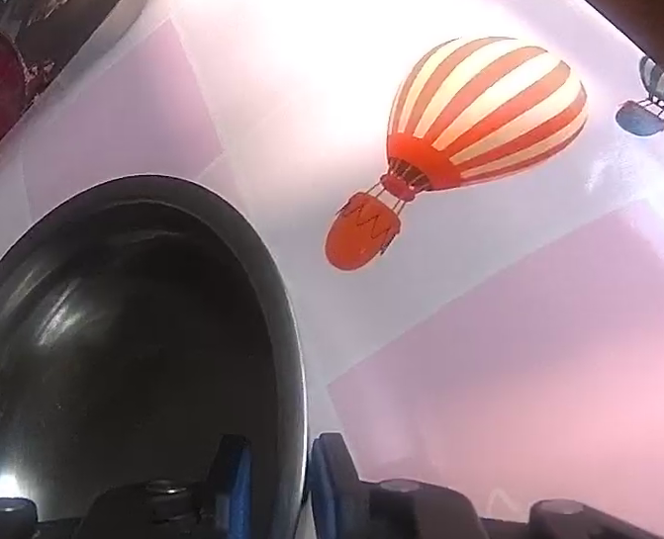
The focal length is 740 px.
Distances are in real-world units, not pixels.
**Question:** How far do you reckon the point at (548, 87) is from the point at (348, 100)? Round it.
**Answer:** 6 centimetres.

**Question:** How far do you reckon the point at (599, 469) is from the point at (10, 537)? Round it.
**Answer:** 12 centimetres.

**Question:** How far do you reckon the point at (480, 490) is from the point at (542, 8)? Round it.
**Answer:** 16 centimetres.

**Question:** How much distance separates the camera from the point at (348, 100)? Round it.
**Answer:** 24 centimetres.

